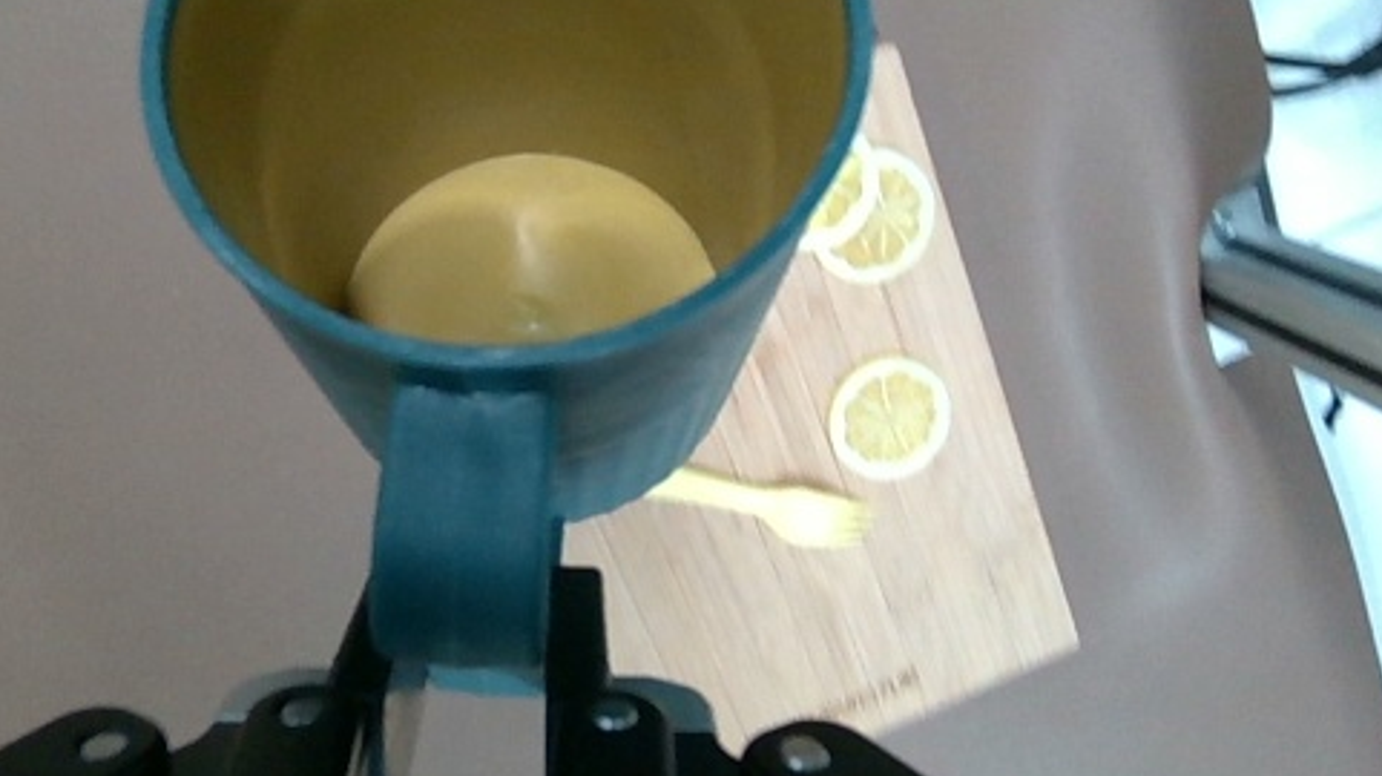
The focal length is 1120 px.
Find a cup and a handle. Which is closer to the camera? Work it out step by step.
Cup: at (509, 35), depth ≈ 17.2 cm
Handle: at (466, 533), depth ≈ 10.7 cm
Depths: 10.7 < 17.2
Answer: handle
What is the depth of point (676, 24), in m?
0.16
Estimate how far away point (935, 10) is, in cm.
48.1
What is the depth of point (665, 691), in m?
0.13
